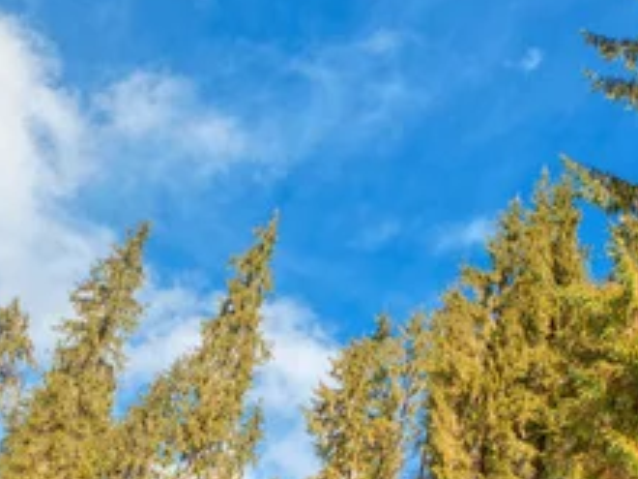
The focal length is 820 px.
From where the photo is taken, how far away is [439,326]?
825 inches

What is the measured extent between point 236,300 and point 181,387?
3.65 meters

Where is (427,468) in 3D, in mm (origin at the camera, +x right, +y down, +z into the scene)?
(2501, 5406, 19080)

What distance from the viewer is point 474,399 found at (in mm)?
18429

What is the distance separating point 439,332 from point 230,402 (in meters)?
9.84

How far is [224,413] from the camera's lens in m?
27.3

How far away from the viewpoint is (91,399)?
3111 centimetres

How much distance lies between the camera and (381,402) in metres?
26.0

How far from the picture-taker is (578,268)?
18.6 metres

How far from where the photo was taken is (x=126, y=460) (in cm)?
2951

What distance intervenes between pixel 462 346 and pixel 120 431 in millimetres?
17356

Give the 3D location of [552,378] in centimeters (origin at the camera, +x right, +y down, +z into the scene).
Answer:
(481, 294, 1717)

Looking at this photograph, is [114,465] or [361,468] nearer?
[361,468]

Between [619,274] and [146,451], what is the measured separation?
913 inches

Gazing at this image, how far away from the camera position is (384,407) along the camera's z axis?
2585 cm

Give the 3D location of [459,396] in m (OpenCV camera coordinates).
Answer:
(3.17, 3.63, 18.76)

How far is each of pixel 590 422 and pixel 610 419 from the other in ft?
0.69

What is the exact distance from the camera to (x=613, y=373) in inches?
326

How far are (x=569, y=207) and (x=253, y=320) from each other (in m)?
13.1
